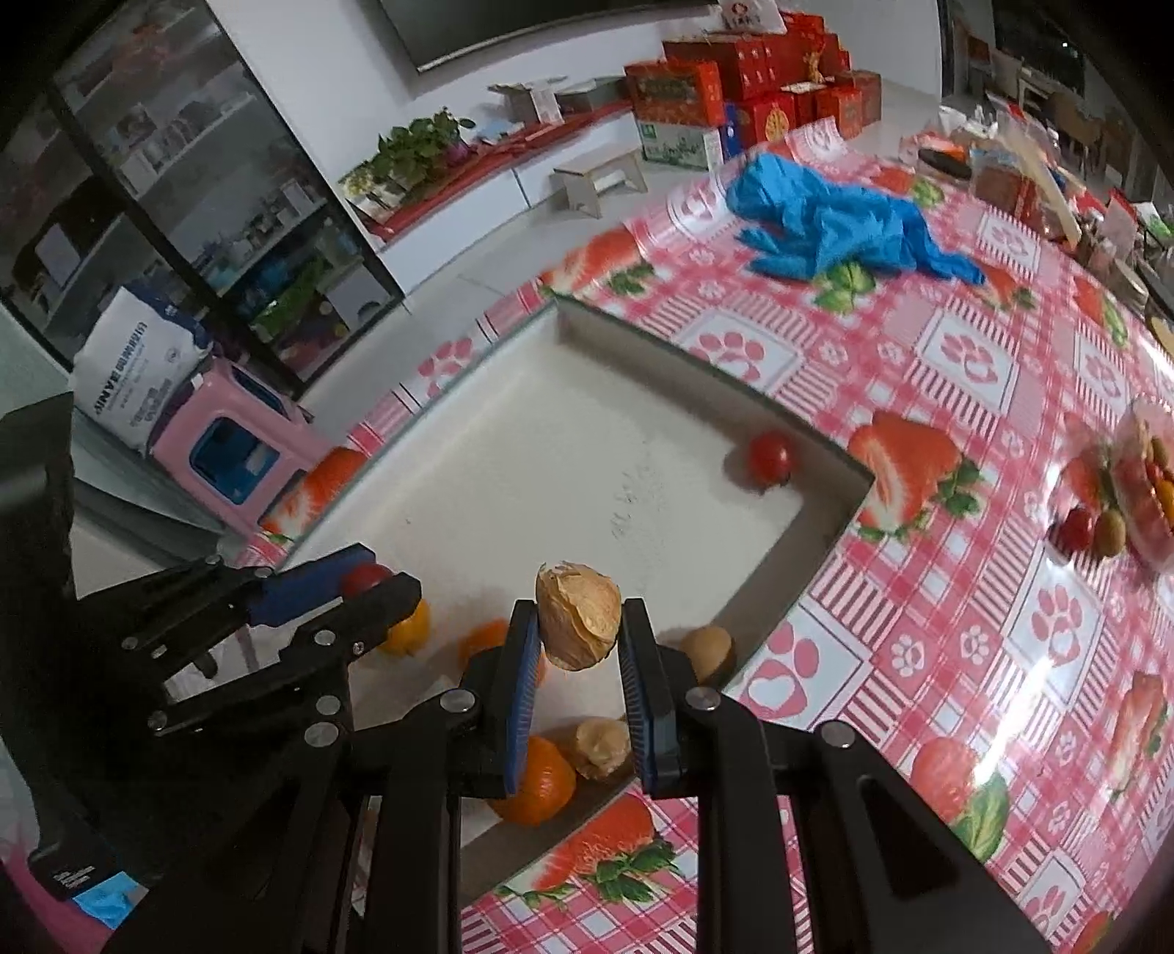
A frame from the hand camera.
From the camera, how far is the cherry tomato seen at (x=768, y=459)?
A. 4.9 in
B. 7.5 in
B. 7.5 in
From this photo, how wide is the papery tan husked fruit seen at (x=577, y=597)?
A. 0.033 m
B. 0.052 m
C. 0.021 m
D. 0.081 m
C. 0.021 m
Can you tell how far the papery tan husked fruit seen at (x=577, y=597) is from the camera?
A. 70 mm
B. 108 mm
B. 108 mm
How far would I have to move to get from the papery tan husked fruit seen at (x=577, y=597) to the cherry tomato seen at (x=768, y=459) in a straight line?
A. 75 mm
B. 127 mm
B. 127 mm
